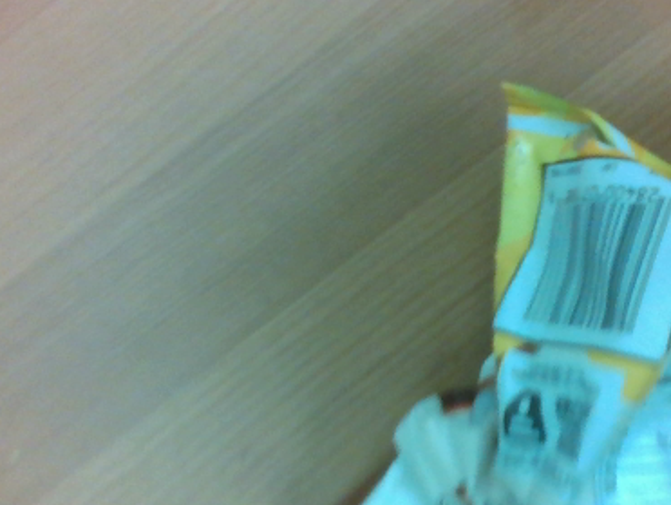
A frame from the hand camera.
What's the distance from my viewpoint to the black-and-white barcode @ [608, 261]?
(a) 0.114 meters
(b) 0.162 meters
(b)

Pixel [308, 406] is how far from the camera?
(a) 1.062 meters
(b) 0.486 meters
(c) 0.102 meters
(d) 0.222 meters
(d)

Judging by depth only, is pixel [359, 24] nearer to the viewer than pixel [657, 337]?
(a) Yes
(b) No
(b)

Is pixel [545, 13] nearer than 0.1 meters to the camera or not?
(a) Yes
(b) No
(b)

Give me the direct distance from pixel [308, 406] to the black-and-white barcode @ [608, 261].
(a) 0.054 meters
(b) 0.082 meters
(b)

